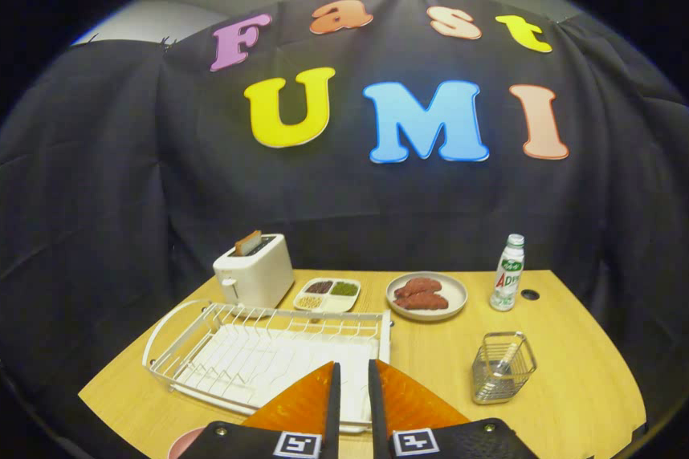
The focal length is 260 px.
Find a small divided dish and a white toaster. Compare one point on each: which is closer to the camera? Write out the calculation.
Small divided dish: pixel (328, 294), depth ≈ 66.7 cm
White toaster: pixel (254, 272), depth ≈ 56.7 cm
Depths: 56.7 < 66.7
Closer to the camera: white toaster
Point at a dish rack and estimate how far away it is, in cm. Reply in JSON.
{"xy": [267, 355], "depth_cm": 45.5}
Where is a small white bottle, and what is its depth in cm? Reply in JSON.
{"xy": [508, 272], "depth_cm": 51.0}
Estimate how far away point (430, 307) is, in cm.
58.1
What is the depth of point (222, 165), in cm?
78.6
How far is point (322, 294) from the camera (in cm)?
67.3
